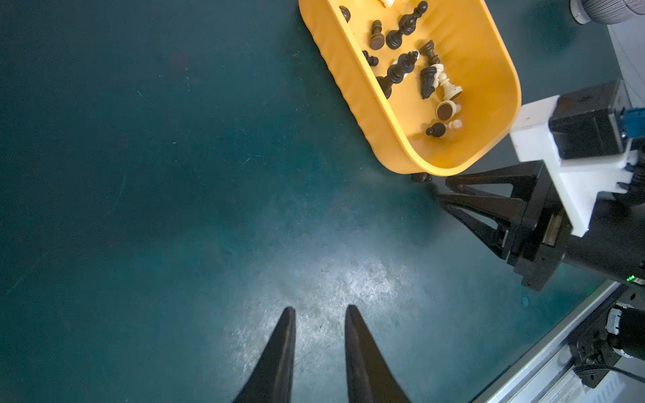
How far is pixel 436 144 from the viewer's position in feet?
0.868

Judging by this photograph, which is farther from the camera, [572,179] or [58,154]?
[58,154]

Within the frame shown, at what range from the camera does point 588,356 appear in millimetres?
303

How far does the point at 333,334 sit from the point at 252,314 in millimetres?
80

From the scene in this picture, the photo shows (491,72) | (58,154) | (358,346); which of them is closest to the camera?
(358,346)

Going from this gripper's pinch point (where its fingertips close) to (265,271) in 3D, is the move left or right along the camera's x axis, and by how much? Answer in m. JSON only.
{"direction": "left", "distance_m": 0.049}

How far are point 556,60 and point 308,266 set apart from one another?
1.624 feet

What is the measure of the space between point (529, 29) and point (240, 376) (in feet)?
1.862

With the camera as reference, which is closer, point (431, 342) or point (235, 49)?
point (235, 49)

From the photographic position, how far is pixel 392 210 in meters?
0.248

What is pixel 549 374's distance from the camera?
297mm

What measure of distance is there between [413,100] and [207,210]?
0.805ft

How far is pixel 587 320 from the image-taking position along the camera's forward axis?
0.323 meters

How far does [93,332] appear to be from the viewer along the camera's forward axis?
0.164 m

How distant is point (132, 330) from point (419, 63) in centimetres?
37.1

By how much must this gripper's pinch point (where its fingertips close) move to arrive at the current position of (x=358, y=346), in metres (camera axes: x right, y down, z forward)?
(0.012, -0.006, -0.024)

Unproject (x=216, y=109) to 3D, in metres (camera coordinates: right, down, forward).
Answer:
(-0.092, -0.073, 0.202)

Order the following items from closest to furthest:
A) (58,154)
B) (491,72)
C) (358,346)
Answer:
(358,346), (58,154), (491,72)

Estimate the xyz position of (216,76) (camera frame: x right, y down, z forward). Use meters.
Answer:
(-0.093, -0.102, 0.205)

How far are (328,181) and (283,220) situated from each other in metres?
0.058

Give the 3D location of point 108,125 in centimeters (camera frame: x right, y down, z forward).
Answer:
(-16.6, -5.2, 17.7)

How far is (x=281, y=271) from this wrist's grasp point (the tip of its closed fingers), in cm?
11.9

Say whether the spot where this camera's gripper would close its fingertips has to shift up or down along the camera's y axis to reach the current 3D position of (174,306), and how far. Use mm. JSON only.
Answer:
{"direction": "down", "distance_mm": 32}

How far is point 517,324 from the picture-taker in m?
0.289

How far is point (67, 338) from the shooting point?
15.9 centimetres

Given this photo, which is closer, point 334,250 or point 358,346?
point 358,346

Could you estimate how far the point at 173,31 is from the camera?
7.76 inches
